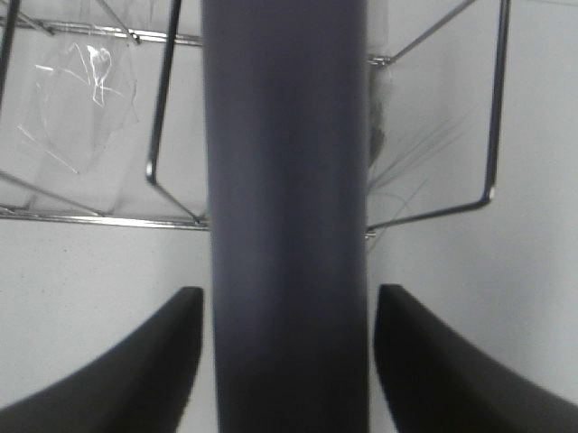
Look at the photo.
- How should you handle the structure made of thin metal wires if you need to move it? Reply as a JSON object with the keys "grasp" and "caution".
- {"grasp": "close the fingers around one of the exposed wires", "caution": "move slowly so the fingers don't snag on the other wires"}
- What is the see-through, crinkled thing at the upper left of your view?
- Clear, crumpled plastic
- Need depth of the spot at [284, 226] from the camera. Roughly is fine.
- 101 millimetres
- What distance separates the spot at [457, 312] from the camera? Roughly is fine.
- 211 millimetres
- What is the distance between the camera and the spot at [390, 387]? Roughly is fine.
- 107 millimetres
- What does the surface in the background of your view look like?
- Plain, smooth and pale grey
